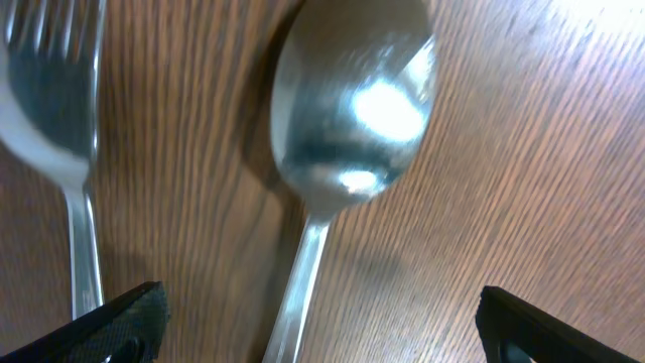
What's the remaining forward stroke to the fork in millimetres?
Answer: 22
Determine whether the spoon @ 353,99 is within 100mm of the end-effector fingertips.
Answer: Yes.
Should the end effector go left or right so it's aligned with the fork?
Answer: left
